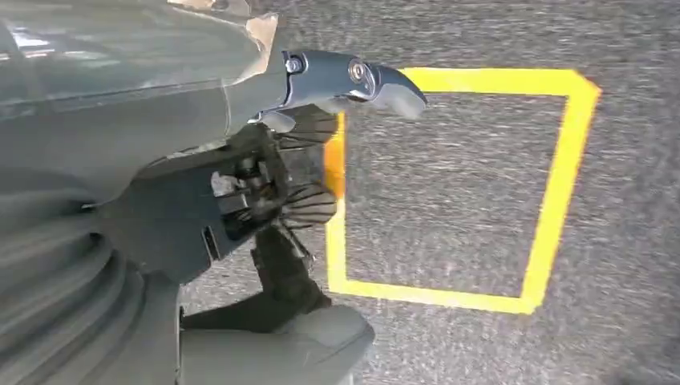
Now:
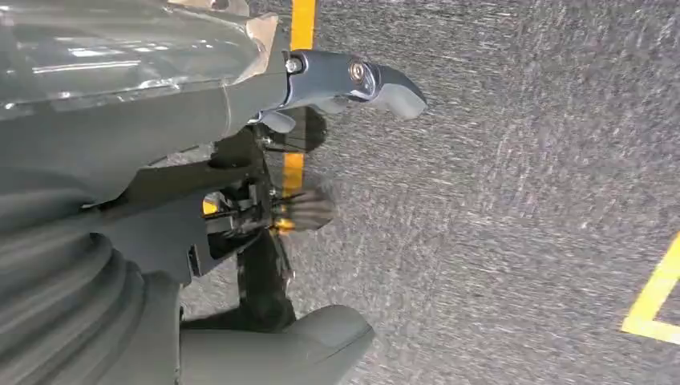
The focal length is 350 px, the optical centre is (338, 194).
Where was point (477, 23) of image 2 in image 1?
out of view
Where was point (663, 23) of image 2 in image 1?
out of view
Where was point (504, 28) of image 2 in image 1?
out of view
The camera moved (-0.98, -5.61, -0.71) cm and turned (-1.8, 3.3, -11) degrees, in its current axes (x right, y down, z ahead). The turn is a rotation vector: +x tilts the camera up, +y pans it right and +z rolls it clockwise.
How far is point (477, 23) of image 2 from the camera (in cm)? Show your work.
Same point in image 1: out of view, so can't triangulate
Estimated depth ~ 67.3 cm
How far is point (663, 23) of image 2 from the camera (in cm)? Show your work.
Same point in image 1: out of view, so can't triangulate
Estimated depth ~ 62.2 cm
